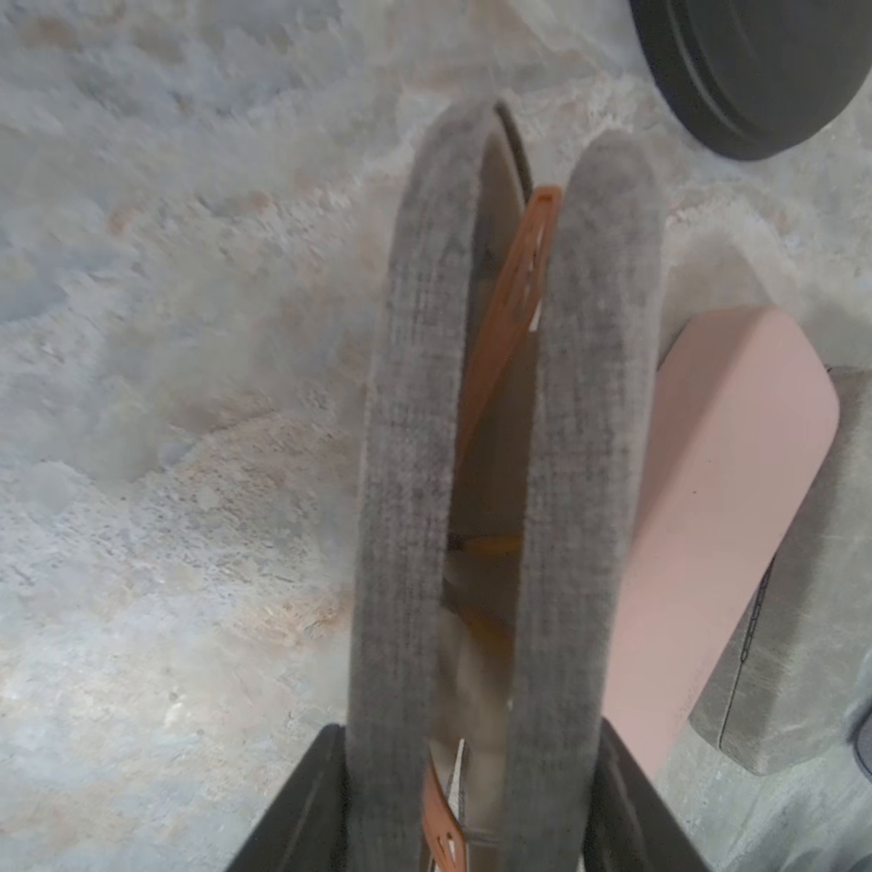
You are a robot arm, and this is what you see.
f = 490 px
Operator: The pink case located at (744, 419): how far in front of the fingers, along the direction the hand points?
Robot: About 86 mm.
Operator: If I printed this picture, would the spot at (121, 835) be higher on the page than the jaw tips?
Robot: Nope.
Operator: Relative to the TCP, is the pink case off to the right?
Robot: Yep
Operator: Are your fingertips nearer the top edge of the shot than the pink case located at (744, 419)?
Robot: Nope.
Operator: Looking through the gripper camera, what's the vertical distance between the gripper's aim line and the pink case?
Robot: Roughly 27 mm up.
